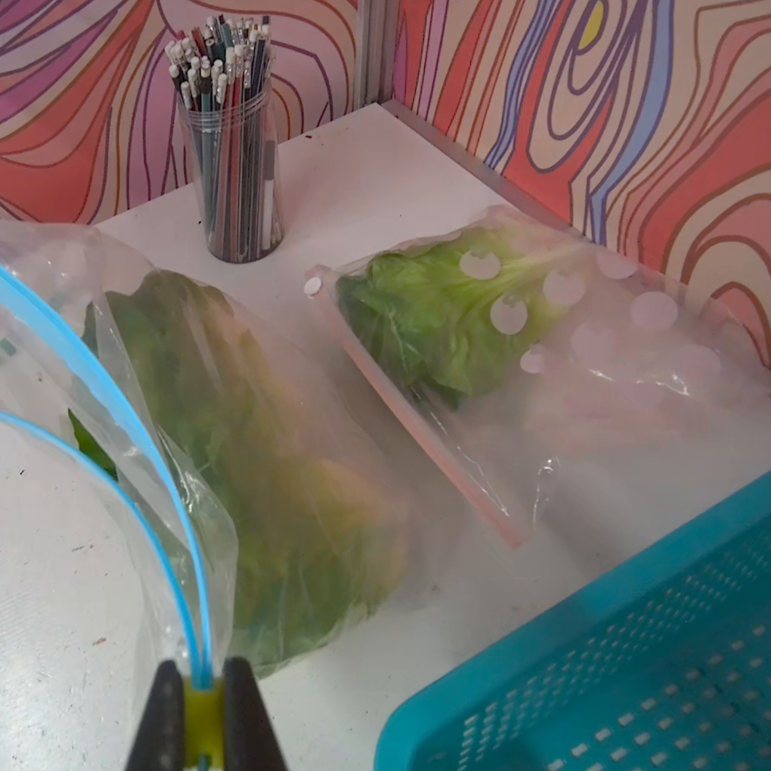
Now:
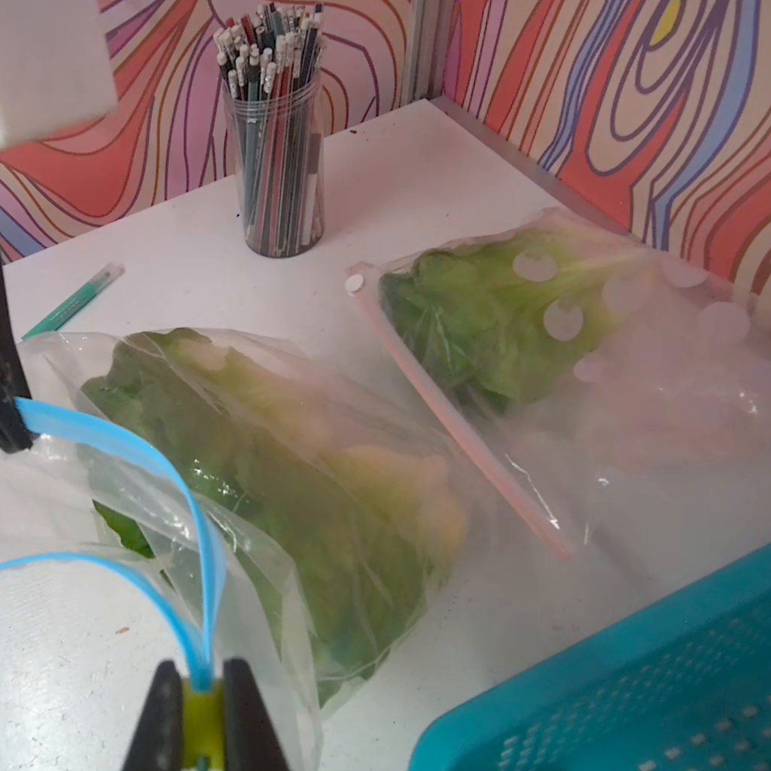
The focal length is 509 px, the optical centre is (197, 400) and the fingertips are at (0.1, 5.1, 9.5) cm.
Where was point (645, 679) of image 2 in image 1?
[612, 639]
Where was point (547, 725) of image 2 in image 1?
[520, 692]
